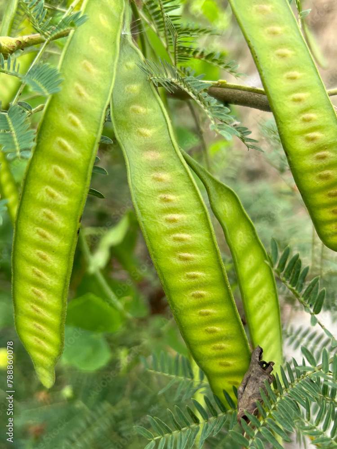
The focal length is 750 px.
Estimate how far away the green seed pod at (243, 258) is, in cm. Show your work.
Edges: (202, 167), (276, 371)
Real span ≈ 8.3 cm
Apparent span = √((276 - 202)² + (371 - 167)²) = 217 px
Distance from the camera = focal length · real span / apparent span = 750 · 8.3 / 217 = 28.7 cm
